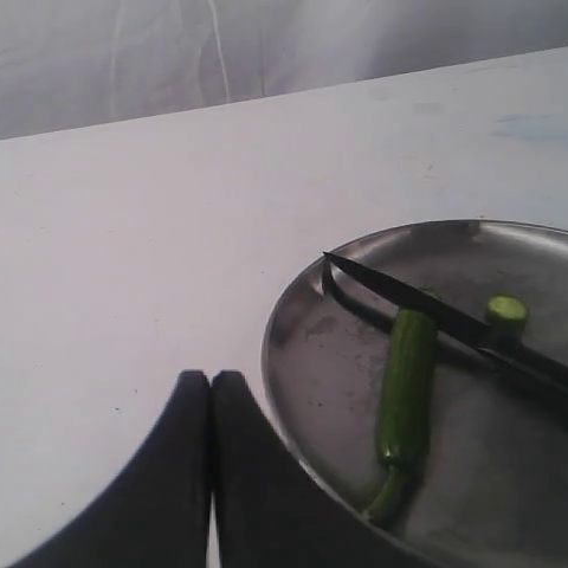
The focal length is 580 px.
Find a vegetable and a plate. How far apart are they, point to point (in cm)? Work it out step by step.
Vegetable: at (401, 434), depth ≈ 26.2 cm
Plate: at (496, 503), depth ≈ 25.3 cm
Difference across the image ≈ 4.6 cm
Depth difference = 26.2 - 25.3 = 0.9 cm
Distance = sqrt(difference across the image^2 + depth difference^2) = sqrt(4.6^2 + 0.9^2) = 4.7 cm
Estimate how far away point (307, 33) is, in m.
0.722
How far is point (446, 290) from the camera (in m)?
0.366
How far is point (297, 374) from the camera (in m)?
0.321
